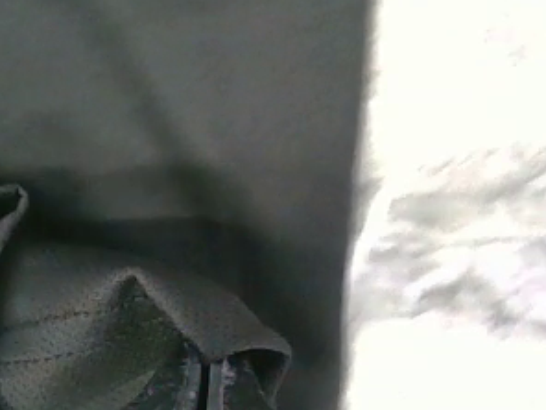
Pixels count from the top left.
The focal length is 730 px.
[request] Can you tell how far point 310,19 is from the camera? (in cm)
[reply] 16.0 cm
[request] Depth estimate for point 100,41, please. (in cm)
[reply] 16.2 cm
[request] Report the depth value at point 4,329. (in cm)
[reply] 14.7 cm
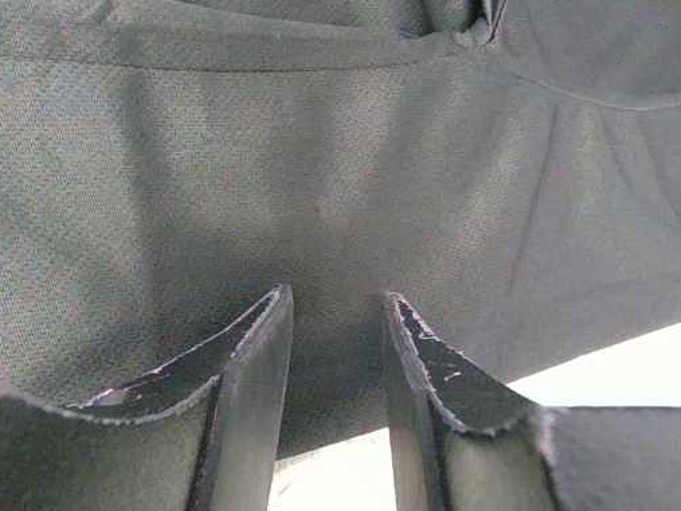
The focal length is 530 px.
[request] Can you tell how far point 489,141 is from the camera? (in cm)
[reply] 19.3 cm
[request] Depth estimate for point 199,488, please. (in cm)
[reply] 7.1 cm
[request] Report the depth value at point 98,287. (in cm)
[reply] 13.2 cm
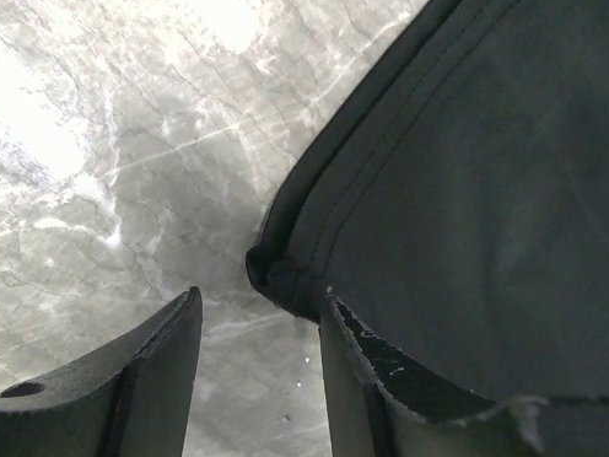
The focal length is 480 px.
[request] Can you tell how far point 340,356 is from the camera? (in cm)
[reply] 10.3 cm
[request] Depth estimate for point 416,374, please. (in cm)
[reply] 8.6 cm
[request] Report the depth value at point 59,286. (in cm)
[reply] 14.4 cm
